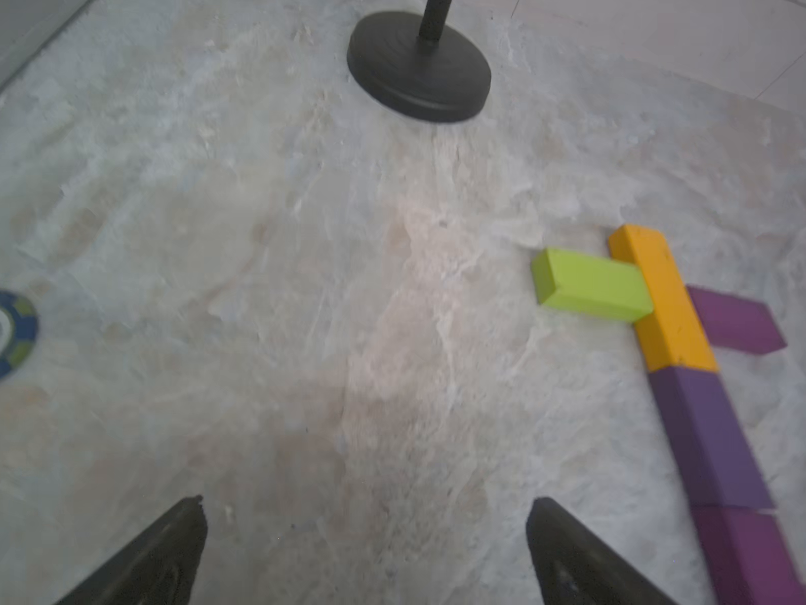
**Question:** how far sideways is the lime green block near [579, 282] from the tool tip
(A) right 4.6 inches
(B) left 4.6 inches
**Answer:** A

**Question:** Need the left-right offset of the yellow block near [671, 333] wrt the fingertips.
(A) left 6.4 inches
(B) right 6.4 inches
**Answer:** B

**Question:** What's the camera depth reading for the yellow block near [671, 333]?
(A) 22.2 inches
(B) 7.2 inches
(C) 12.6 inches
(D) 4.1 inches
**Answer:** B

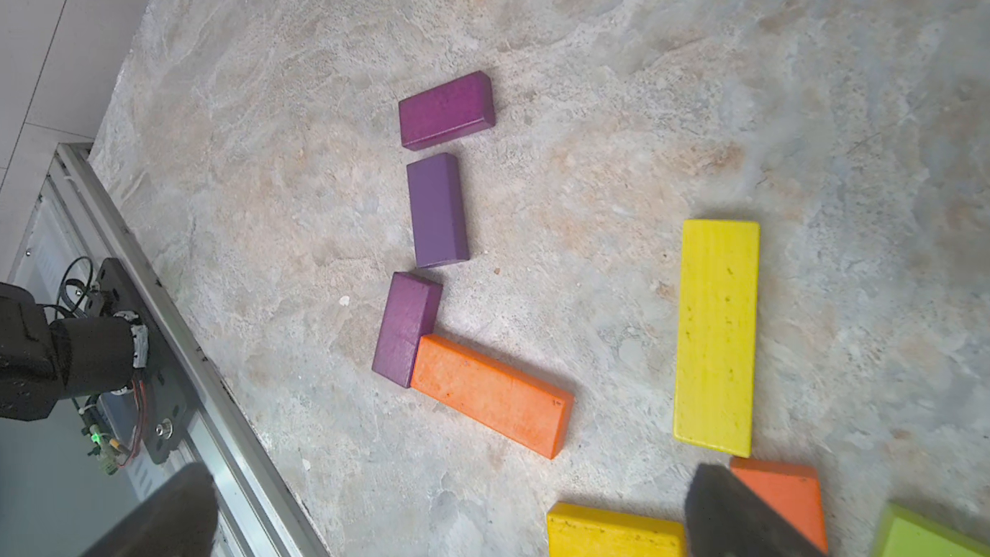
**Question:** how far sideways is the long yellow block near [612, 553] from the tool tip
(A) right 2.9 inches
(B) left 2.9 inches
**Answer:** A

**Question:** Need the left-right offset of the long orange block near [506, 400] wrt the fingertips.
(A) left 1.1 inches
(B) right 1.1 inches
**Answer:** B

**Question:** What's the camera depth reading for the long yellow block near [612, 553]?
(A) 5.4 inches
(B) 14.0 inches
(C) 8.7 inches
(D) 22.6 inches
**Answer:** C

